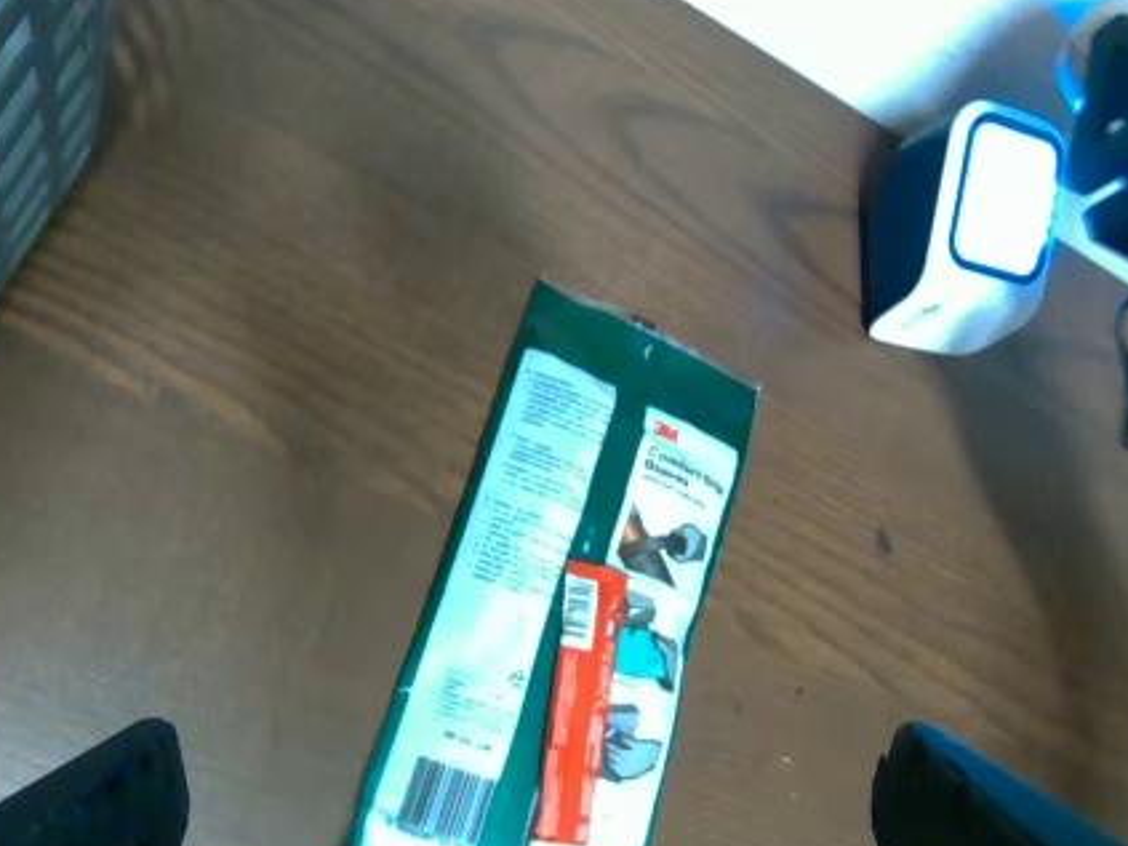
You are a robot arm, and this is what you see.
**Question:** With the green pack as the reference, is the white barcode label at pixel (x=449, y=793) to its left or right in the image?
**Answer:** Left

**Question:** I'm curious, is the white barcode label narrower than 5cm?
**Answer:** Yes

**Question:** Which way in the image, up or down, should the robot move the green pack to put it at the white barcode label?
**Answer:** Down

